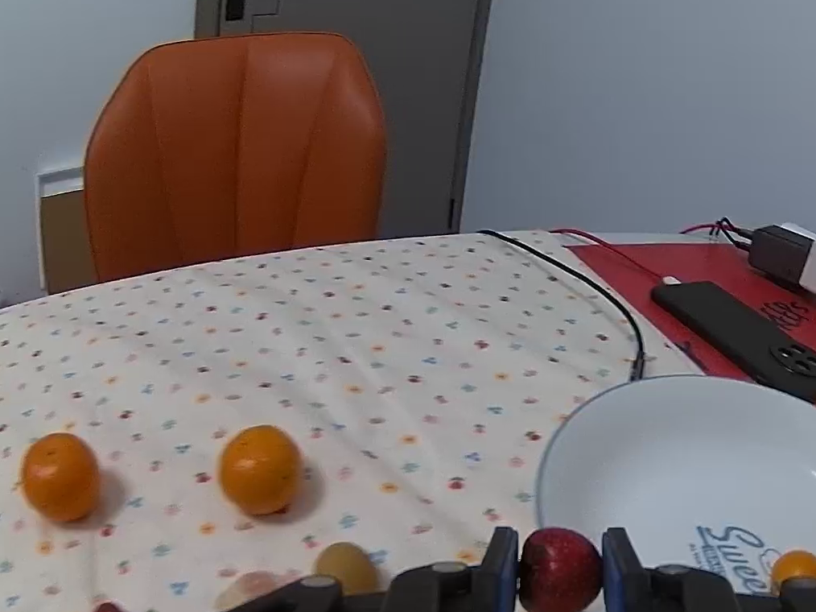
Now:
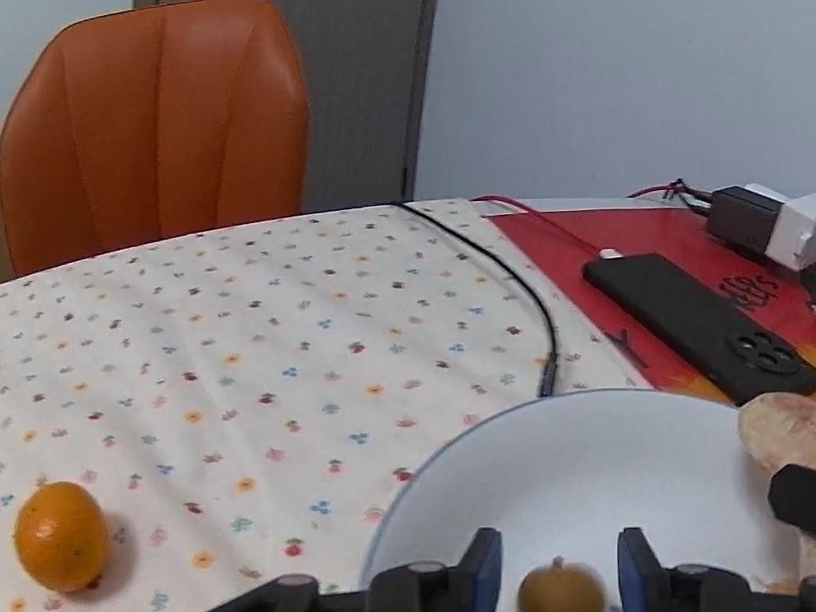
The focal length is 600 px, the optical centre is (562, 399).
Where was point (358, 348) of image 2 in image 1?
[483, 345]
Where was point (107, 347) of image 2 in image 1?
[258, 334]
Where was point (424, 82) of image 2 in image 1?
[472, 117]
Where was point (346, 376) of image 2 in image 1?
[477, 365]
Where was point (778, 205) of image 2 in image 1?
[809, 242]
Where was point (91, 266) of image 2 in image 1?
[219, 269]
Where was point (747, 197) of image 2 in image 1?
[782, 235]
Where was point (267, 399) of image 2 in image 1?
[415, 379]
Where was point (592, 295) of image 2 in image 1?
[659, 313]
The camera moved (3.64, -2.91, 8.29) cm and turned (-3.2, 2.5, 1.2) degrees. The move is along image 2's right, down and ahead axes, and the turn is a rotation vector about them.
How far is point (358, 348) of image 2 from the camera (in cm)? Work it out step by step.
Same point in image 1: (483, 345)
Lens distortion: too large to triangulate
Estimated depth ≈ 29.4 cm
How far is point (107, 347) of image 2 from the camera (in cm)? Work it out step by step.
Same point in image 1: (258, 334)
Lens distortion: too large to triangulate
Estimated depth ≈ 25.9 cm
